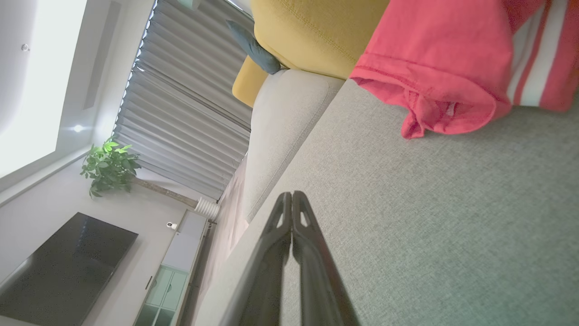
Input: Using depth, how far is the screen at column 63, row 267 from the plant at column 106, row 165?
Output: 1.40m
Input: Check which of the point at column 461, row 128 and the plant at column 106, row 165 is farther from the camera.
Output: The plant at column 106, row 165
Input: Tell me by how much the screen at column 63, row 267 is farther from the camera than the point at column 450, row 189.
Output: 1.89m
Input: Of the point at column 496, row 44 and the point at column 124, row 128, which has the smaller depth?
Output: The point at column 496, row 44
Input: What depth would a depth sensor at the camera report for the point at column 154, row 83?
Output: 3.37m
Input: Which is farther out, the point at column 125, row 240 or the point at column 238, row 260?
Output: The point at column 125, row 240
